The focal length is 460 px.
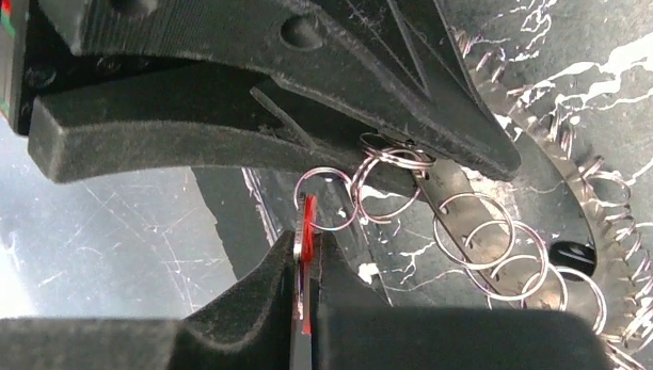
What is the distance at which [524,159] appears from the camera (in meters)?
0.262

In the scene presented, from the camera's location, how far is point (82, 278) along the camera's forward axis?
19.53 inches

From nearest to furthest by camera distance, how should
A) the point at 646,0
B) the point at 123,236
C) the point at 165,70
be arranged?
the point at 165,70, the point at 646,0, the point at 123,236

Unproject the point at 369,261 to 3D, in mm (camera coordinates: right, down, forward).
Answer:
(31, 55, 330)

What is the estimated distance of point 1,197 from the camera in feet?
1.761

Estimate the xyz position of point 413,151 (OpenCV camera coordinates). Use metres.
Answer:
(0.025, -0.010, 0.134)

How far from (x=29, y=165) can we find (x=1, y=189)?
0.075m

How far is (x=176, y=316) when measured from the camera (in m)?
0.436

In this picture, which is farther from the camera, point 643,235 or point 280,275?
point 643,235

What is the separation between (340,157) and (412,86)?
0.086ft

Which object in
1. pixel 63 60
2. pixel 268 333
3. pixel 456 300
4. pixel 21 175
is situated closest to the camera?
pixel 268 333

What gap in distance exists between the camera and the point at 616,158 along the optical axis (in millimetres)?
240

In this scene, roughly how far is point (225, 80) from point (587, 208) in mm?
213

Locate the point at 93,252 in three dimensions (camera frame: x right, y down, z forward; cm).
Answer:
(-23.9, 6.9, 47.4)

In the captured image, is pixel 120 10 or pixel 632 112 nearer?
pixel 120 10

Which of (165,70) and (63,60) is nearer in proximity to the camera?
(63,60)

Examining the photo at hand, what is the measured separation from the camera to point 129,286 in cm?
46.0

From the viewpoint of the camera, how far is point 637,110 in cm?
23.1

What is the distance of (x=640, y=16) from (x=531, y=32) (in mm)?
49

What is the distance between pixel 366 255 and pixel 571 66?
0.573 feet

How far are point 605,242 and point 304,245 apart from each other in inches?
7.75

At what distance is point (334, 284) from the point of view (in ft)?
0.312

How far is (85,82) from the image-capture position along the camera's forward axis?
10.0cm
